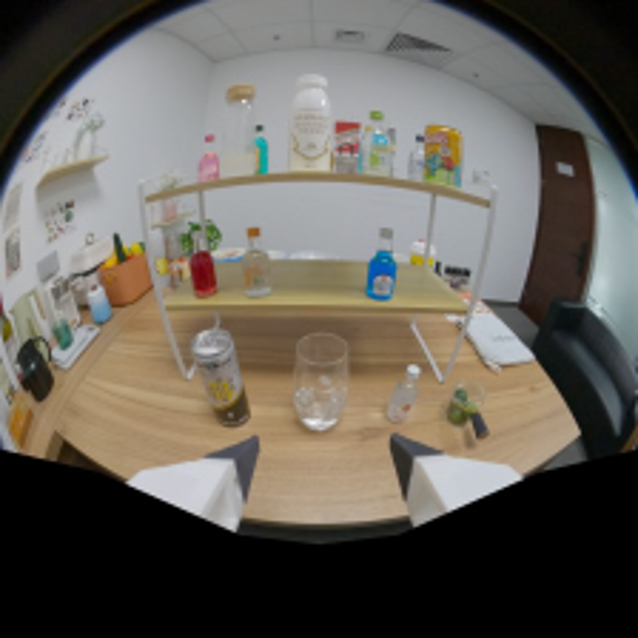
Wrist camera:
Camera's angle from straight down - 59°
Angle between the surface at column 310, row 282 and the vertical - 90°
